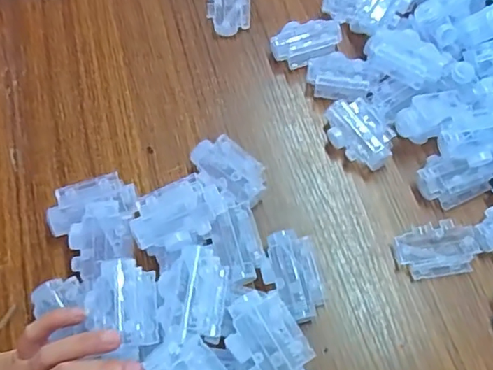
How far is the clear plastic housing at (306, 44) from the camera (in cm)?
51.8
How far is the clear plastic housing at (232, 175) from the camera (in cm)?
44.8
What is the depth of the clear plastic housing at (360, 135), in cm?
47.3
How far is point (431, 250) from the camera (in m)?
0.427
